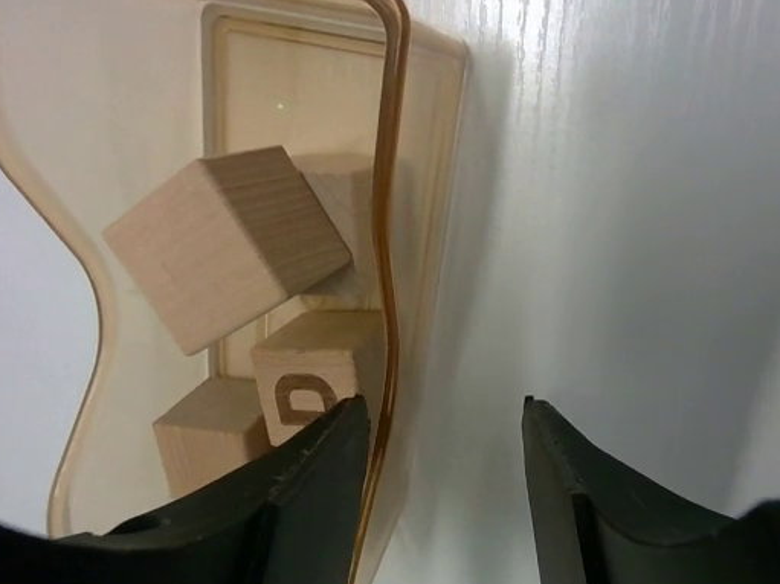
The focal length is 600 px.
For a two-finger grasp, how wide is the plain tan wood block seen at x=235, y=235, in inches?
1.6
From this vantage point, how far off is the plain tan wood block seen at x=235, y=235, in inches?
4.3
